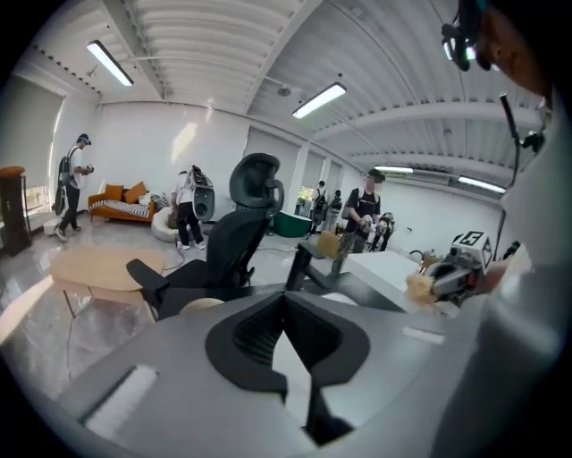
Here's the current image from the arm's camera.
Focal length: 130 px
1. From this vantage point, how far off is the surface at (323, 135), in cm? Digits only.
290.3
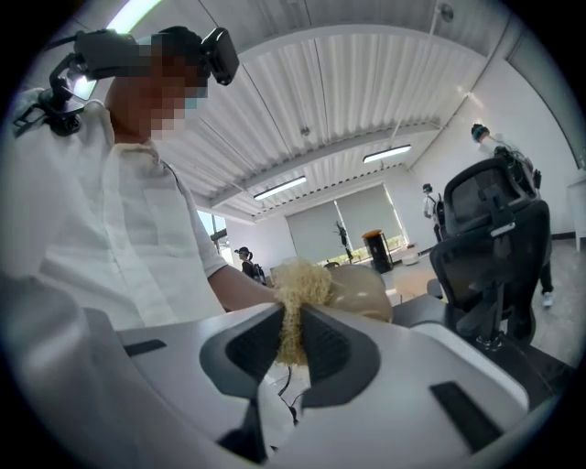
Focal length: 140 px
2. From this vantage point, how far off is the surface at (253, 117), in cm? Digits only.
135.5
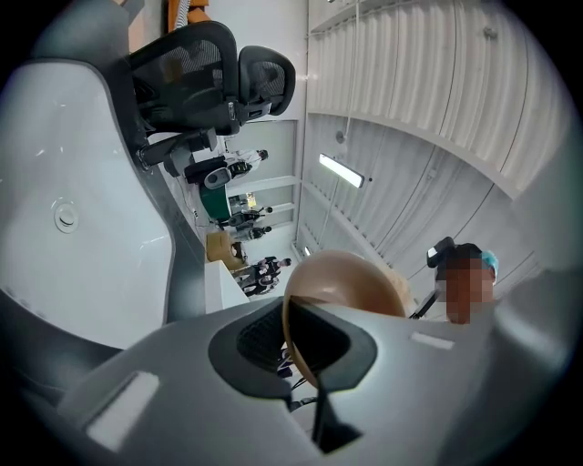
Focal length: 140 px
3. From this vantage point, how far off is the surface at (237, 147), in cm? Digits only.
284.4
